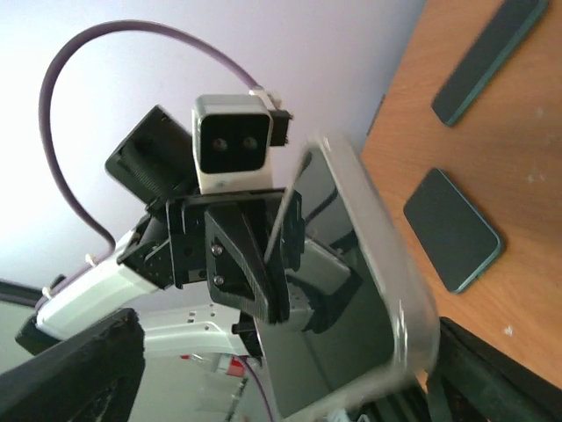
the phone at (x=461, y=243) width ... 7.0 centimeters
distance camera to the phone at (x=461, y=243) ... 32.8 centimeters
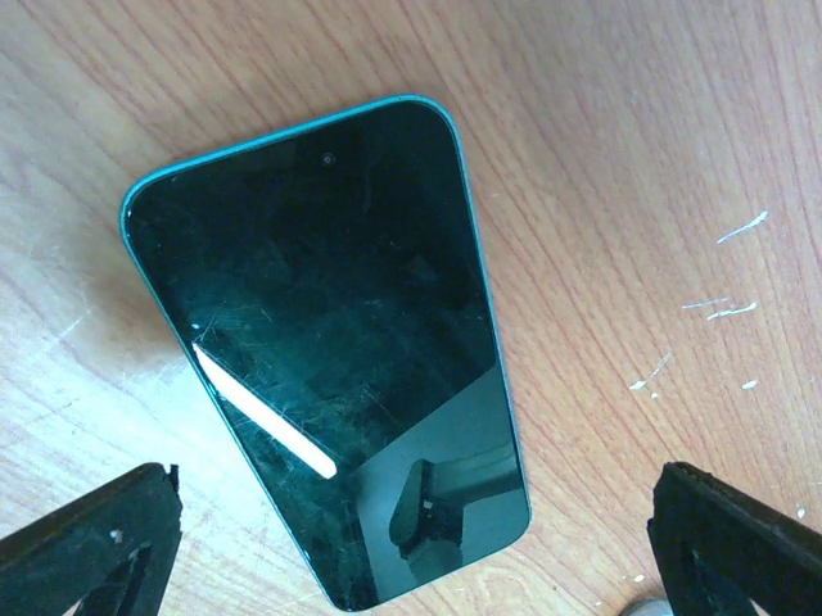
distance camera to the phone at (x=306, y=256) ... 10.9 centimeters
